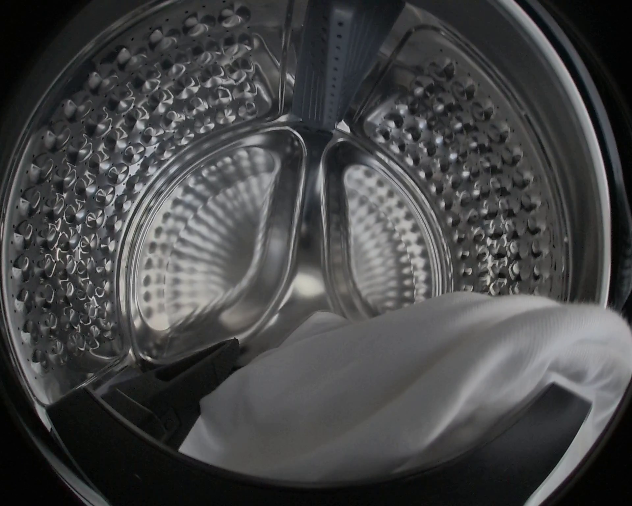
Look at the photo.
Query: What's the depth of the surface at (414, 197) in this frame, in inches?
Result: approx. 8.1 in
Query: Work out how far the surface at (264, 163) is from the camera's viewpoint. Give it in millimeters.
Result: approx. 177 mm
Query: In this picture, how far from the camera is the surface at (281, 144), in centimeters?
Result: approx. 17.7 cm
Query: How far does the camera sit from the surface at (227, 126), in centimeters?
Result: approx. 14.3 cm
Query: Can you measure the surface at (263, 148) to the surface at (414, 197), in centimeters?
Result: approx. 20.0 cm
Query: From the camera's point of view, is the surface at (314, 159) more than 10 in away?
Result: no
